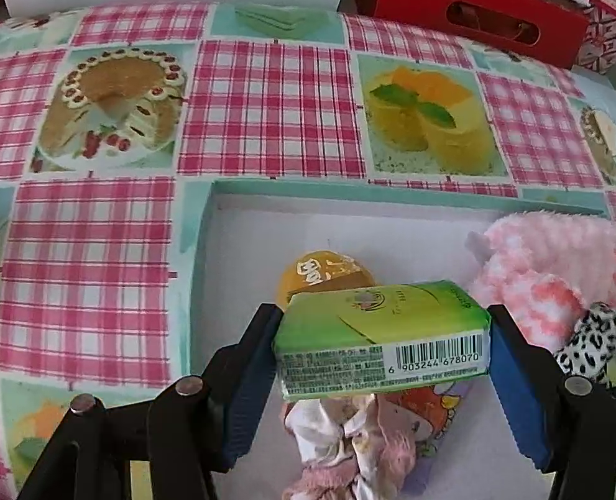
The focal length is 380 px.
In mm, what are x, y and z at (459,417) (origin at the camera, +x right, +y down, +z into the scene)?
(82, 99, 192)

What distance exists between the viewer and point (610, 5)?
35.8 cm

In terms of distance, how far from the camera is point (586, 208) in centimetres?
26.8

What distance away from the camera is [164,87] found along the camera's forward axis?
24.6cm

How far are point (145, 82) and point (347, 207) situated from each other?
0.580 feet

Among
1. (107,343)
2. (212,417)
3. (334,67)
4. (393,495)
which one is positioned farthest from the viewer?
(334,67)

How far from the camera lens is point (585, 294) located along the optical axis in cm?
17.0

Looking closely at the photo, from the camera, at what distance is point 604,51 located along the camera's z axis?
45.6cm

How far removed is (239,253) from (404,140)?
143mm

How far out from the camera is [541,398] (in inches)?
2.68

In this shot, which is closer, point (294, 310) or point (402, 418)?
point (294, 310)

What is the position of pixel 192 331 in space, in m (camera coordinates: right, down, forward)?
(-0.054, 0.038, 0.170)

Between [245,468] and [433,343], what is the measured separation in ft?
0.422

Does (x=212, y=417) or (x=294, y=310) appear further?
(x=294, y=310)

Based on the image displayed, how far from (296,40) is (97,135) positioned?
0.566 feet

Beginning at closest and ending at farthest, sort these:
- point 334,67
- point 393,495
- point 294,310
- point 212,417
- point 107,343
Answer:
point 212,417 < point 294,310 < point 393,495 < point 107,343 < point 334,67

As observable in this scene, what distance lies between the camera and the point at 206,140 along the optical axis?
0.775ft

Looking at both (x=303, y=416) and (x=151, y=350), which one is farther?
(x=151, y=350)

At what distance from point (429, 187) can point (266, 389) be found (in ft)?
0.638

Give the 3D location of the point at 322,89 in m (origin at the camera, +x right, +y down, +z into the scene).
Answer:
(0.008, -0.118, 0.265)

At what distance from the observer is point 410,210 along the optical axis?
0.742 ft

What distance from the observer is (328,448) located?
15.3cm
